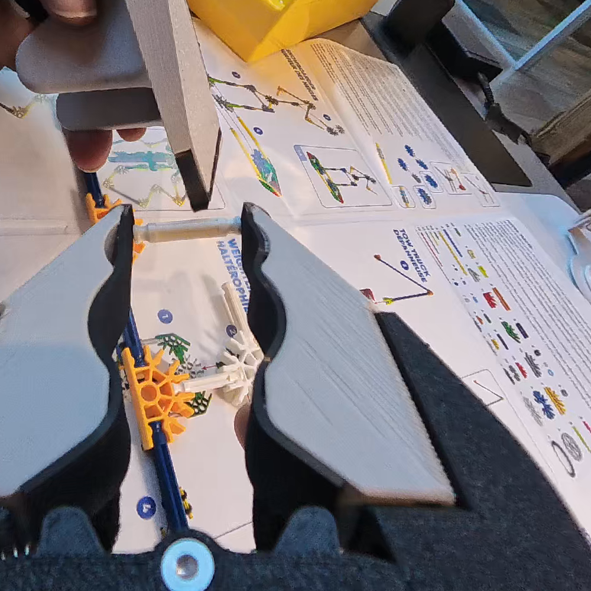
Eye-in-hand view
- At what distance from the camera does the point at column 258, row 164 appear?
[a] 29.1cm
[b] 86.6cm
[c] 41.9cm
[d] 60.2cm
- a
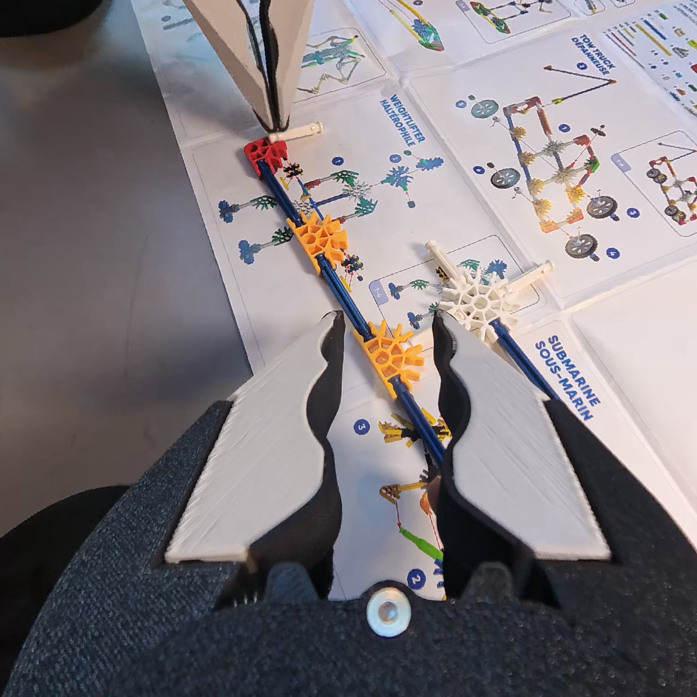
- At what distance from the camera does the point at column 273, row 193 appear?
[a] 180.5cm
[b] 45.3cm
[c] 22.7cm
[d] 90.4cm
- c
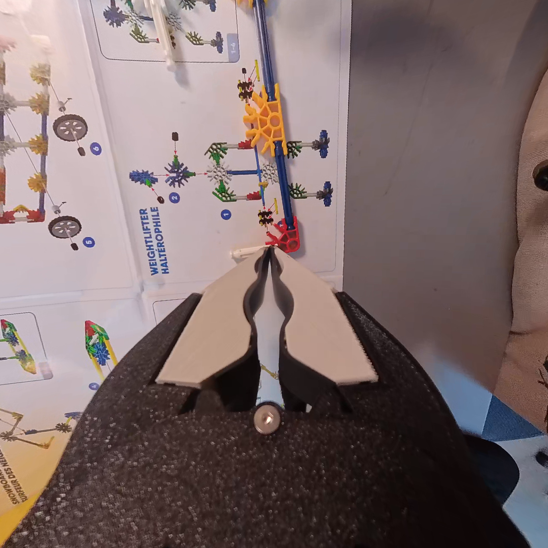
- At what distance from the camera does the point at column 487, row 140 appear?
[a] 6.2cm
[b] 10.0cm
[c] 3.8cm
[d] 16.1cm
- d
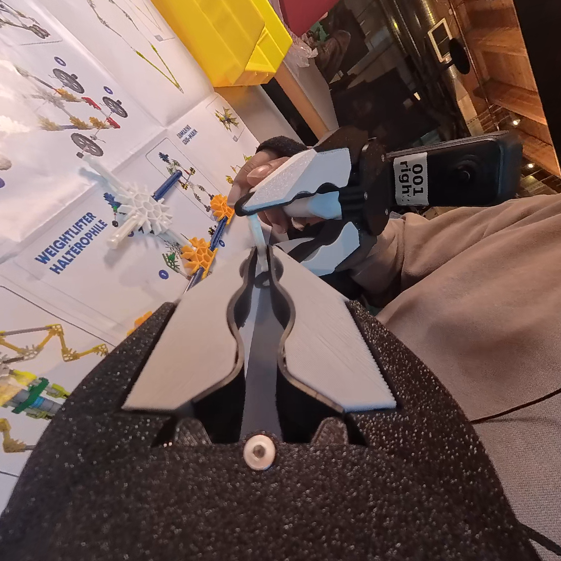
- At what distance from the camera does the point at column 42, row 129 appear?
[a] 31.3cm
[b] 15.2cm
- b
